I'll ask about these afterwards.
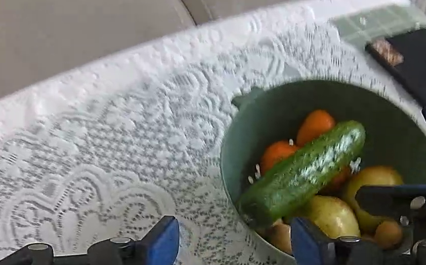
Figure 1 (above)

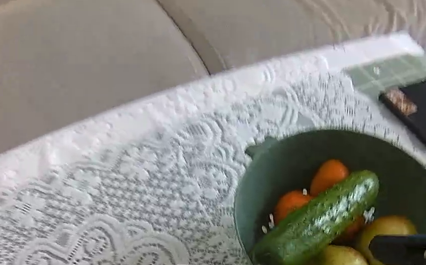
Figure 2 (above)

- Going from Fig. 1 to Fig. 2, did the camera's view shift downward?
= no
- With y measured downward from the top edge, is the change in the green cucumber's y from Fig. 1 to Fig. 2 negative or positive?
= positive
